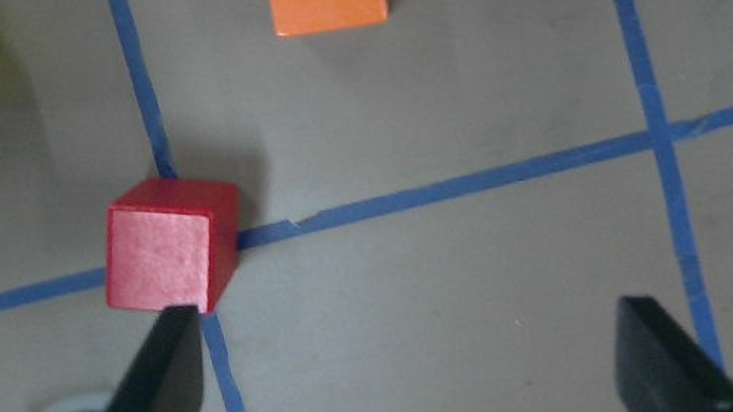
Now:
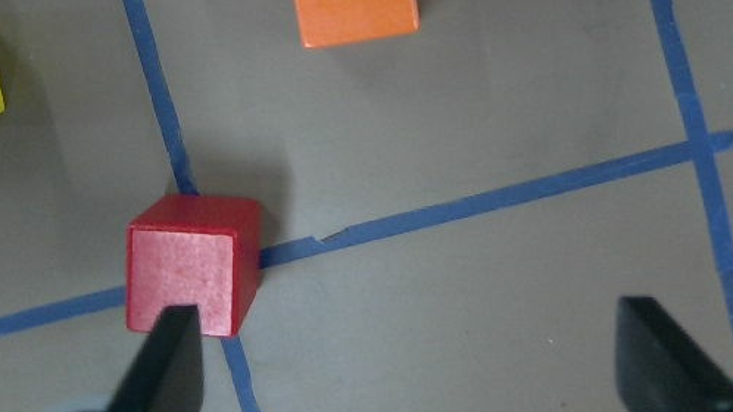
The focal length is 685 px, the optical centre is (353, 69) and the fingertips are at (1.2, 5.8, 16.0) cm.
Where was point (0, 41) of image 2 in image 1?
out of view
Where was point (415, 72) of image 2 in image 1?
[386, 61]
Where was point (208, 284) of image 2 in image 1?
[185, 263]
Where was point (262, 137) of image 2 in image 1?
[239, 122]
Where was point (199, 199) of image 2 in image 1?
[178, 183]
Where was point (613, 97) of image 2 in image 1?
[577, 87]
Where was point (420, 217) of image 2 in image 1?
[391, 201]
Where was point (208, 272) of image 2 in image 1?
[185, 252]
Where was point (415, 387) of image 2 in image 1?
[387, 365]
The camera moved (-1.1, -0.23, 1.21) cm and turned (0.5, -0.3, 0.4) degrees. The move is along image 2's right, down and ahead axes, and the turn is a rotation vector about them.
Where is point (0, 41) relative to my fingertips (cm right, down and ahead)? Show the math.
Same point in image 1: out of view, so can't triangulate
Depth by eye ≈ 33.9 cm
Right of the camera = (x − centre x) × depth ÷ focal length = (0 − 353) × 33.9 ÷ 685 = -17.5 cm
Down from the camera = (y − centre y) × depth ÷ focal length = (41 − 69) × 33.9 ÷ 685 = -1.4 cm
From the fingertips = (right, down, depth) − fingertips = (-17.5, -1.4, 33.9) − (1.2, 5.8, 16.0) = (-18.7, -7.2, 17.9) cm
Between the fingers? no
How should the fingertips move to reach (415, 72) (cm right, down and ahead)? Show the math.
Same point in image 1: (386, 61)
Lens distortion: small
Without the rotation = (386, 61) rotated by (-0.5, 0.3, -0.4) degrees = (390, 67)
Parallax in x = 390 − 415 = -25 px
Pixels from centre = 390 − 353 = 37 px
Depth = (focal length × move right − pixels from centre × move ahead) ÷ parallax = (685 × (-1.1) − 37 × 1.21) ÷ (-25) = (-753.5 − 44.77) ÷ (-25) = -798.27 ÷ (-25) = 31.9 cm
Right of the camera = (x − centre x) × depth ÷ focal length = (415 − 353) × 31.9 ÷ 685 = 2.9 cm
Down from the camera = (y − centre y) × depth ÷ focal length = (72 − 69) × 31.9 ÷ 685 = 0.1 cm
From the fingertips = (right, down, depth) − fingertips = (2.9, 0.1, 31.9) − (1.2, 5.8, 16.0) = (1.7, -5.7, 15.9) cm
Between the fingers? no
